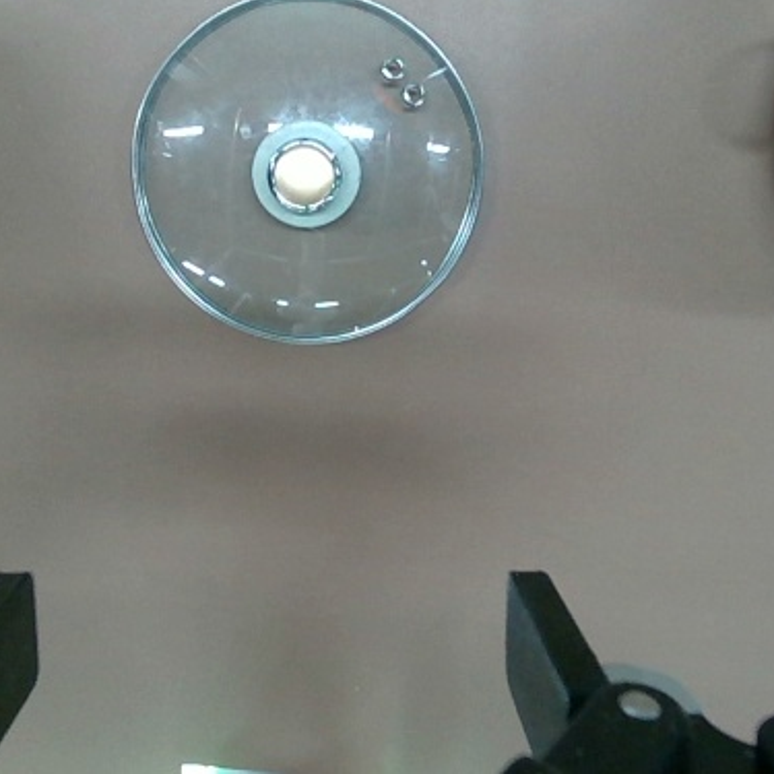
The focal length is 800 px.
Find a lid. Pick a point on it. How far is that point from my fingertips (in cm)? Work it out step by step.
Where the fingertips would meet: at (274, 590), depth ≈ 16.4 cm
Lid: at (310, 149), depth ≈ 50.7 cm
Ahead = object depth − fingertip depth = 50.7 − 16.4 = 34.3 cm
Right of the fingertips ≈ 0.2 cm
Down from the fingertips ≈ -15.0 cm
Distance = √(ahead² + right² + down²) = √(34.3² + 0.2² + (-15.0)²) = 37.4 cm
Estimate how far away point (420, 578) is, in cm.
60.6
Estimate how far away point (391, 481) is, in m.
0.59
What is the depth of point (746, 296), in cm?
56.4
